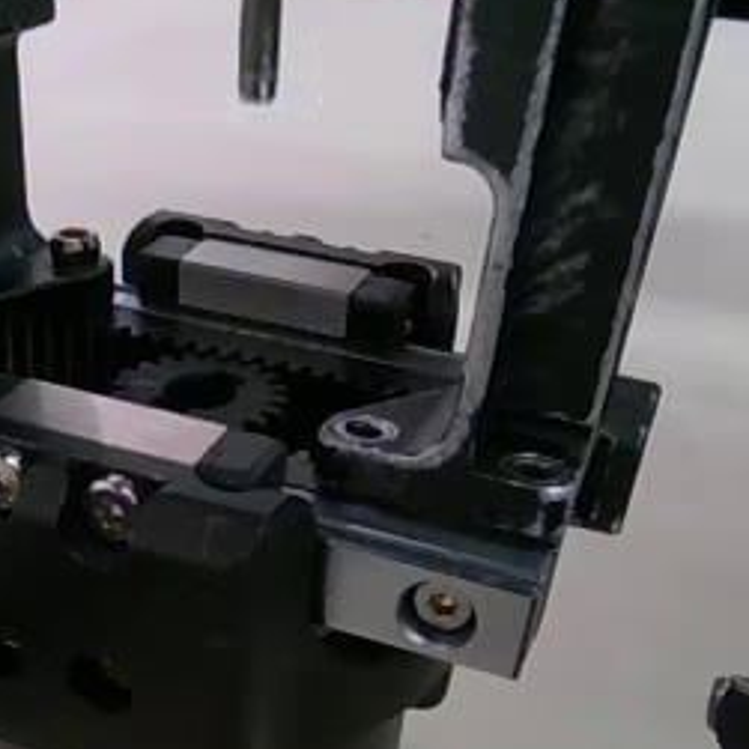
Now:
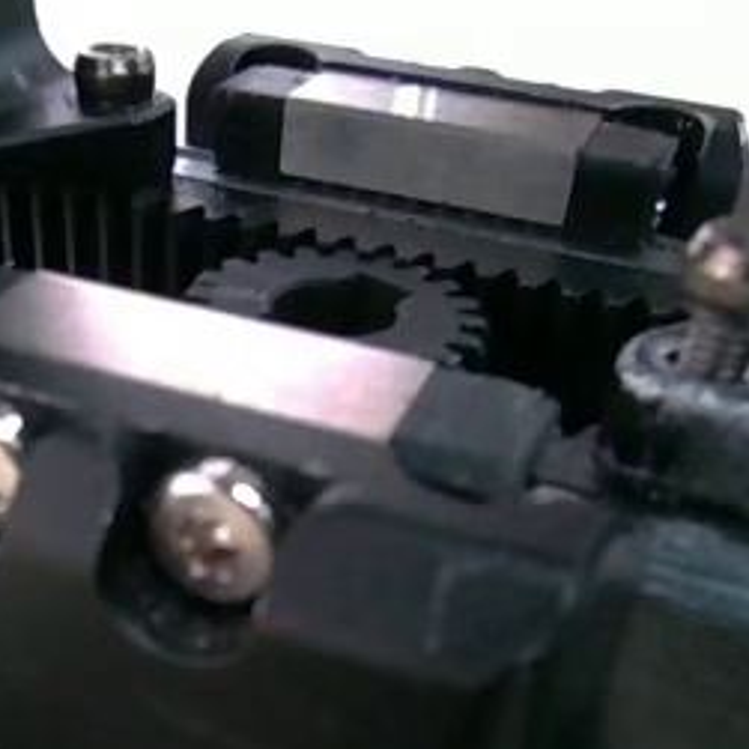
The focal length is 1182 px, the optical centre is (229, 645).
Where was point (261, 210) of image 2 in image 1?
[164, 329]
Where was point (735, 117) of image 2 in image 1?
[453, 270]
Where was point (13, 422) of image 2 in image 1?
[17, 457]
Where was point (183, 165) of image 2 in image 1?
[119, 298]
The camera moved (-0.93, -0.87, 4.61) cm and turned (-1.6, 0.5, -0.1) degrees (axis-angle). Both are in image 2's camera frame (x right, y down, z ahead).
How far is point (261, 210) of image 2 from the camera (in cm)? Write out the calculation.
Match in image 1: (164, 329)
Lens distortion: small
With the camera's turn undone = (164, 329) rotated by (1.6, -0.5, 0.1) degrees = (154, 293)
Disparity in x = 154 - 261 = -107 px
Pixels from centre = 154 - 229 = -75 px
Depth = (focal length × move right - pixels from centre × move ahead) / disparity = (1182 × (-0.93) - (-75) × 4.61) / (-107) = (-1099.26 - (-345.75)) / (-107) = -753.51 / (-107) = 7.0 cm
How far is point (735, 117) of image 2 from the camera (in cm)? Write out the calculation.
Match in image 1: (453, 270)
Lens distortion: too large to triangulate
Estimated depth ≈ 7.0 cm
